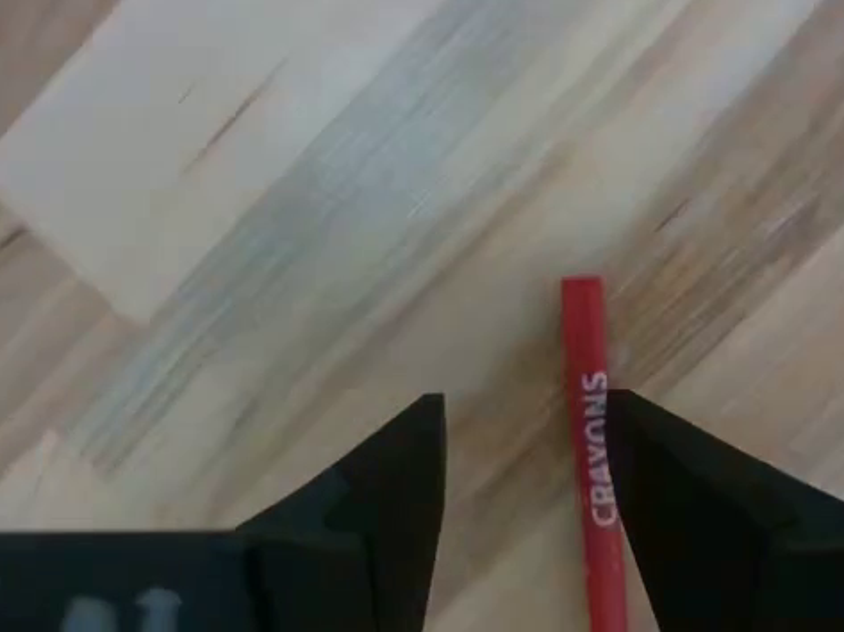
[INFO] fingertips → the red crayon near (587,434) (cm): 1.4
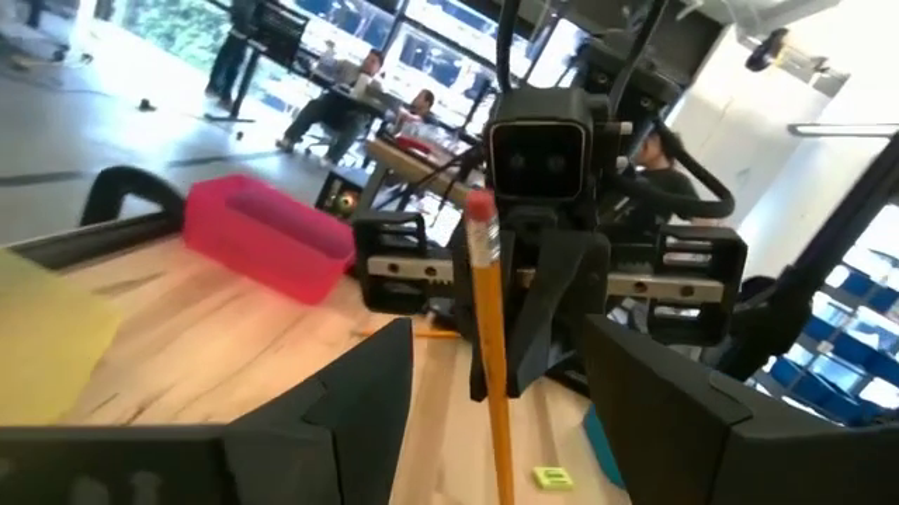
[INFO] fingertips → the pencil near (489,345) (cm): 2.4
